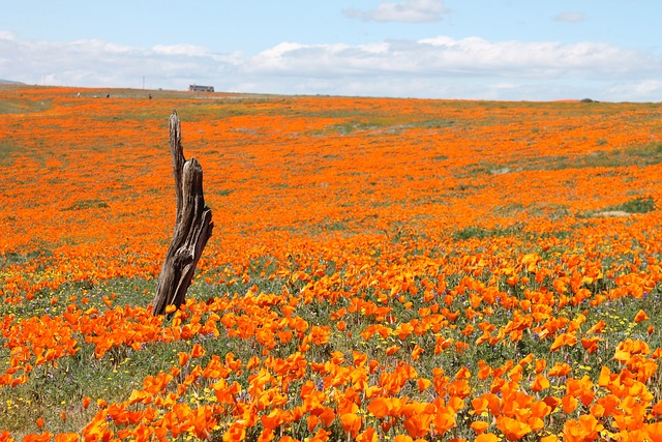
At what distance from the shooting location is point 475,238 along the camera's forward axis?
13359 mm

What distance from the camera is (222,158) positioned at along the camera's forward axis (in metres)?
46.2

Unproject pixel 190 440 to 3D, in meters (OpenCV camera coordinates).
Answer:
(-0.89, 1.39, 3.59)

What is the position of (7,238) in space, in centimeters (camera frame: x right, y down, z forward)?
(-1146, 62, 2002)

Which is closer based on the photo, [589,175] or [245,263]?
[245,263]

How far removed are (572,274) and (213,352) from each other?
4149 millimetres

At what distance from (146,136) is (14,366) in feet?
192

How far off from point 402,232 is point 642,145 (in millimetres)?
24845

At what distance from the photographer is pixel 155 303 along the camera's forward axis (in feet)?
23.4

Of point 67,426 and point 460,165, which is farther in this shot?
point 460,165

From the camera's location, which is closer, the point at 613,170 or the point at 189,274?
the point at 189,274

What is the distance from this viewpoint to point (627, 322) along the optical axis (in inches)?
220

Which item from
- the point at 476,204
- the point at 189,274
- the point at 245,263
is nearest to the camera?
the point at 189,274

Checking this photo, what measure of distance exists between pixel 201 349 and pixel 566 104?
83.8 meters

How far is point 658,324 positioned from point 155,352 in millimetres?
4892

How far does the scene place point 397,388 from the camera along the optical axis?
3.30m

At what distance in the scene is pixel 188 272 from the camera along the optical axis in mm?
7168

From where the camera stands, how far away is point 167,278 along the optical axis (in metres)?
7.13

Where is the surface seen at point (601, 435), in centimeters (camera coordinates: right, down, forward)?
(152, 120, 318)

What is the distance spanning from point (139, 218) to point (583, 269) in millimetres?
21133

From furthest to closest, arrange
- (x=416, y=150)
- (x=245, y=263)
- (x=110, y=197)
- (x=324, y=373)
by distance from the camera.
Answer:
(x=416, y=150), (x=110, y=197), (x=245, y=263), (x=324, y=373)

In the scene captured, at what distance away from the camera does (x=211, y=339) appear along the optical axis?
18.7ft

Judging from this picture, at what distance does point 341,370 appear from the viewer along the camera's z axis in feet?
11.5
